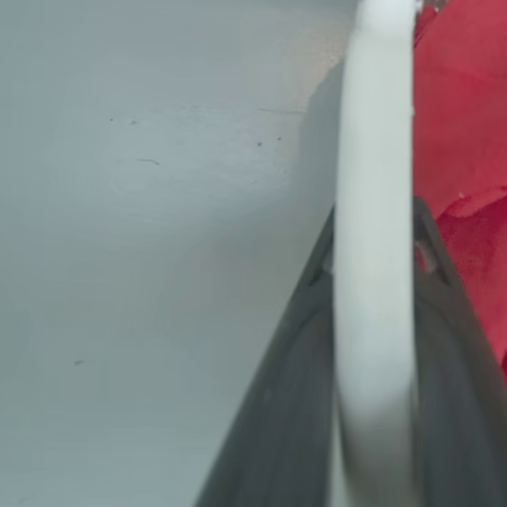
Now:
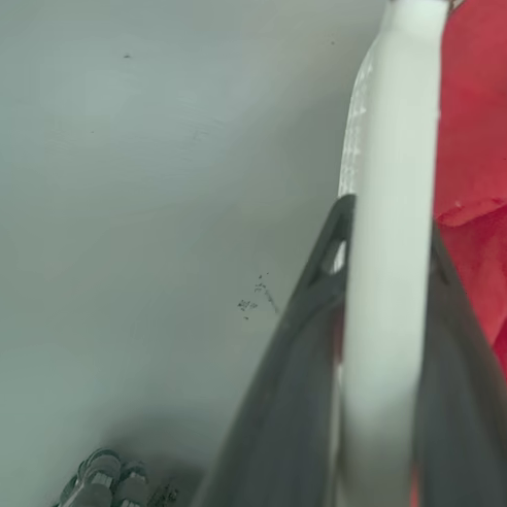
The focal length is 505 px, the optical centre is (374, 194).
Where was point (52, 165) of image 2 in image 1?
out of view
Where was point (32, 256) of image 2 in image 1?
out of view
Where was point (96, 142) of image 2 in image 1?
out of view
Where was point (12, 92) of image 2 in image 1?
out of view
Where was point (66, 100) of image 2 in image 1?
out of view
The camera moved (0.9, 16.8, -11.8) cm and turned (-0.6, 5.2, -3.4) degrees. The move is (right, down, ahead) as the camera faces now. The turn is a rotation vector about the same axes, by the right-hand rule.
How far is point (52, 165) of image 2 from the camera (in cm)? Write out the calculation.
Same point in image 1: out of view, so can't triangulate
Estimated depth ≈ 26.7 cm
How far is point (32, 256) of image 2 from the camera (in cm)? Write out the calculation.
Same point in image 1: out of view, so can't triangulate
Estimated depth ≈ 26.9 cm
